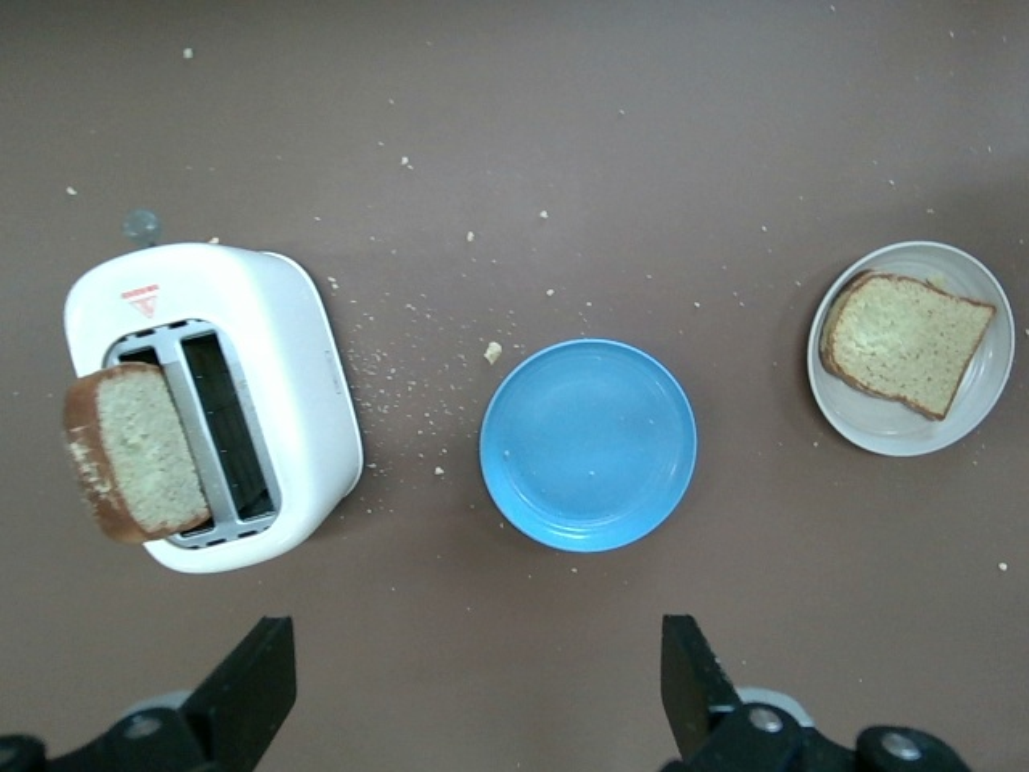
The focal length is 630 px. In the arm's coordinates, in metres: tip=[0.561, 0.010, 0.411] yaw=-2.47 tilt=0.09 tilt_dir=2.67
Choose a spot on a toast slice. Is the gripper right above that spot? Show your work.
Toast slice: pixel (122, 427)
Spot straight below the gripper: (492, 386)
Error right in the picture ≈ -0.208 m
Error up in the picture ≈ 0.017 m, after correcting for the viewing angle (in raw pixels, the point is below the landing spot)
Picture right, in the arm's axes = (cos(yaw), sin(yaw)) = (cos(-2.47), sin(-2.47)) = (-0.783, -0.622)
Picture up, in the arm's axes = (-sin(yaw), cos(yaw)) = (0.622, -0.783)
Move = error right × picture right + error up × picture up = -0.208 × (-0.783, -0.622) + 0.017 × (0.622, -0.783) = (0.173, 0.116) m
New position = tip + move = (0.561, 0.010) + (0.173, 0.116) = (0.734, 0.126) m
Length of the move = √(0.173² + 0.116²) = 0.208 m
Lined up (within 0.02 m)? 0.208 ≥ 0.02, so no
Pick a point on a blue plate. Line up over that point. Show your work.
Blue plate: pixel (587, 443)
Spot straight below the gripper: (492, 386)
Error right in the picture ≈ 0.087 m
Error up in the picture ≈ -0.054 m
Picture right, in the arm's axes = (cos(yaw), sin(yaw)) = (cos(-2.47), sin(-2.47)) = (-0.783, -0.622)
Picture up, in the arm's axes = (-sin(yaw), cos(yaw)) = (0.622, -0.783)
Move = error right × picture right + error up × picture up = 0.087 × (-0.783, -0.622) + (-0.054) × (0.622, -0.783) = (-0.102, -0.012) m
New position = tip + move = (0.561, 0.010) + (-0.102, -0.012) = (0.459, -0.002) m
Length of the move = √((-0.102)² + (-0.012)²) = 0.103 m
Lined up before moving (within 0.02 m)? 0.103 ≥ 0.02, so no
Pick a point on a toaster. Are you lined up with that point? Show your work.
Toaster: pixel (230, 320)
Spot straight below the gripper: (492, 386)
Error right in the picture ≈ -0.165 m
Error up in the picture ≈ 0.072 m
Picture right, in the arm's axes = (cos(yaw), sin(yaw)) = (cos(-2.47), sin(-2.47)) = (-0.783, -0.622)
Picture up, in the arm's axes = (-sin(yaw), cos(yaw)) = (0.622, -0.783)
Move = error right × picture right + error up × picture up = -0.165 × (-0.783, -0.622) + 0.072 × (0.622, -0.783) = (0.174, 0.046) m
New position = tip + move = (0.561, 0.010) + (0.174, 0.046) = (0.735, 0.056) m
Length of the move = √(0.174² + 0.046²) = 0.180 m
Lined up (within 0.02 m)? 0.180 ≥ 0.02, so no
